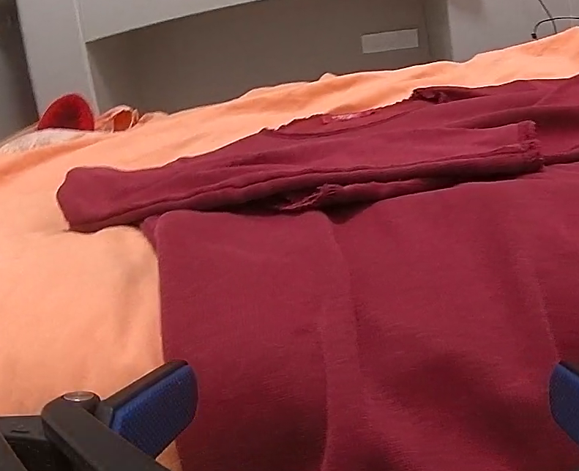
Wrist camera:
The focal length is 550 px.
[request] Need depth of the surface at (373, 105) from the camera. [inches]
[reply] 24.8in.
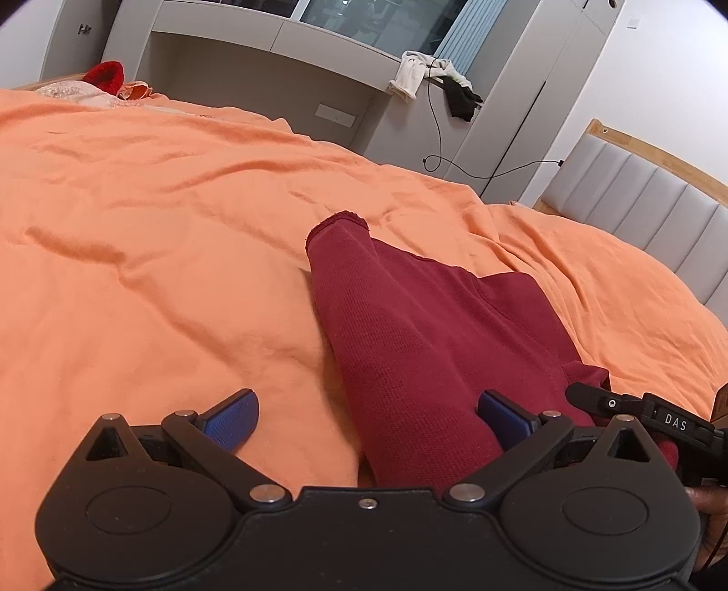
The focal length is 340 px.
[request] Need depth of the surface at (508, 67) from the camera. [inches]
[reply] 55.0in.
